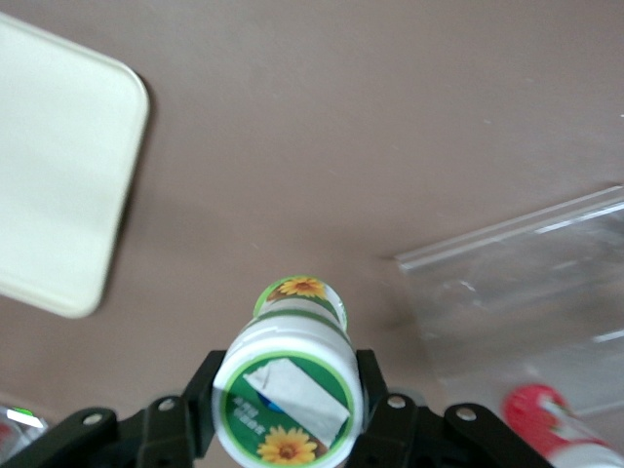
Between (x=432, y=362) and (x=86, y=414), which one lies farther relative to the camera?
(x=432, y=362)

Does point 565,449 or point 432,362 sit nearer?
point 565,449

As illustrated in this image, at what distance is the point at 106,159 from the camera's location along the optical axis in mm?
366

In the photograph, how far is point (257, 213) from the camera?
1.237ft

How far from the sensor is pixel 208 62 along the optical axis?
34.3 cm

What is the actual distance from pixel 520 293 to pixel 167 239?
1.212 feet

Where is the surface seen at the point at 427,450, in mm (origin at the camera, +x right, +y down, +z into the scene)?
(28, 55, 95)

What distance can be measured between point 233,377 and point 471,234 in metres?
0.311

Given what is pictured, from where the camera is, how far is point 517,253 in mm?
376

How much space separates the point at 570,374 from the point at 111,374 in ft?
1.687

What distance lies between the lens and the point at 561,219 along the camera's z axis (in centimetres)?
36.6

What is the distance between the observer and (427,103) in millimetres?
345

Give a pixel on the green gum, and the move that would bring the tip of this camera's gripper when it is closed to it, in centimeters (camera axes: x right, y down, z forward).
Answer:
[290,383], offset (0.1, -0.3, -2.8)

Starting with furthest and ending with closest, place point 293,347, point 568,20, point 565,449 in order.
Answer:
1. point 568,20
2. point 565,449
3. point 293,347

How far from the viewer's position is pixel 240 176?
0.369m

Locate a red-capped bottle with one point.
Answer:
[551, 429]

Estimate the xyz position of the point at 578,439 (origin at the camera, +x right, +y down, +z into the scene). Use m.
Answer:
(0.176, 0.138, 0.251)

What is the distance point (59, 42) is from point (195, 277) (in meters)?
0.252

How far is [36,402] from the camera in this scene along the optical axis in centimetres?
44.3

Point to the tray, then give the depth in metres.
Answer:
[60,185], 0.375 metres
